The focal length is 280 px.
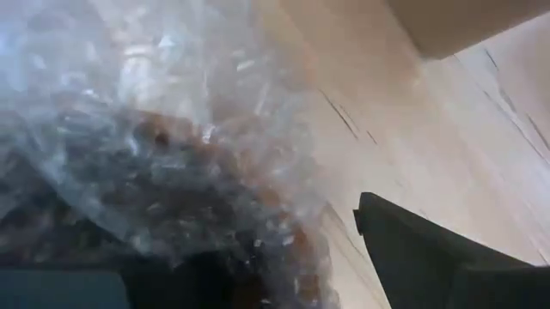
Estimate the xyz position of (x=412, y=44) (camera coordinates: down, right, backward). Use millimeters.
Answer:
(-62, 76, -153)

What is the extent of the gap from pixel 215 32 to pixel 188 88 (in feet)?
0.104

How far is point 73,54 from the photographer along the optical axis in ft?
0.396

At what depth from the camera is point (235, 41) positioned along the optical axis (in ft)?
0.454

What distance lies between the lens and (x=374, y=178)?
0.152 metres

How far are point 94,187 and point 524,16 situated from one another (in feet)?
0.594

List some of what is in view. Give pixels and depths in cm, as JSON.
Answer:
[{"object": "mug", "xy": [172, 185], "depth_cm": 12.3}, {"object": "bubble wrap", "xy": [155, 154], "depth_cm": 12.0}]

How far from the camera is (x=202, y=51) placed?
13.4 centimetres

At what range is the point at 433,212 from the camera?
0.515 ft

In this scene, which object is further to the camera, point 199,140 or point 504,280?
point 199,140

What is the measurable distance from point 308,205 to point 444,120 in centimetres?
9.3

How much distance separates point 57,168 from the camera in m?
0.117

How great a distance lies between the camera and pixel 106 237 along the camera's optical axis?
11.9 centimetres

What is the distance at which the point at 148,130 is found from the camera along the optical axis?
0.122 meters

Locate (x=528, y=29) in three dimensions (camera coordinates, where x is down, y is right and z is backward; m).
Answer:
(-0.075, 0.151, -0.165)

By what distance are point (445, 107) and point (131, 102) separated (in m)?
0.164

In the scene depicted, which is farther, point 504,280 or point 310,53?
point 310,53

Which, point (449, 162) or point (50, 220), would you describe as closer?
point (50, 220)
